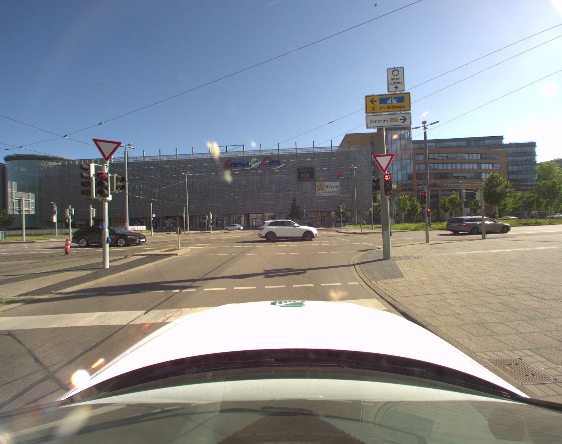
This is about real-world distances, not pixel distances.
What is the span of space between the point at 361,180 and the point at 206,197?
46.9 meters

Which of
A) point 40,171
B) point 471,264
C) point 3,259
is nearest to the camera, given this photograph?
point 471,264

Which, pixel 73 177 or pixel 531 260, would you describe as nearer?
pixel 531 260

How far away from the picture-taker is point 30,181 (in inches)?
2617

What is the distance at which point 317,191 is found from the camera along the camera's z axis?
2443 inches

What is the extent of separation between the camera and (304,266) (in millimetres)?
7212

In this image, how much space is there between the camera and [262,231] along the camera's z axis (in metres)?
15.5

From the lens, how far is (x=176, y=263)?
7904 mm

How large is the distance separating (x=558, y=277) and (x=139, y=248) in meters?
17.0

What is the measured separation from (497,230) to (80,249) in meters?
31.6

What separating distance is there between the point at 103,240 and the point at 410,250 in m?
12.2

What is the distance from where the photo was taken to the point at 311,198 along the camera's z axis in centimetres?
6237

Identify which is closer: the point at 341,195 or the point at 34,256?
the point at 34,256

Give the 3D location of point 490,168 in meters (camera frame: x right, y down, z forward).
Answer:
(66.97, -16.73, 68.64)

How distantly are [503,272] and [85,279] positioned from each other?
1080 cm

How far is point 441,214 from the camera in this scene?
218 feet

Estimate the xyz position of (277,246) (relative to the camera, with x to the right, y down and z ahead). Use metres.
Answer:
(-0.43, 1.53, 12.83)

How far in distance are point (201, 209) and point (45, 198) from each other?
50741 millimetres

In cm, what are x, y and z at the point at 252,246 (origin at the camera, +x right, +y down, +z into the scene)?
(-201, 157, 1305)

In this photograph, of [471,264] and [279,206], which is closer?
[471,264]

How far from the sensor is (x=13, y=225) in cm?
6632

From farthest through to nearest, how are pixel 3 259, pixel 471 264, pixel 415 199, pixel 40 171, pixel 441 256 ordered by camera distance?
pixel 40 171 > pixel 415 199 > pixel 3 259 > pixel 441 256 > pixel 471 264

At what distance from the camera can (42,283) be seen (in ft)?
17.5
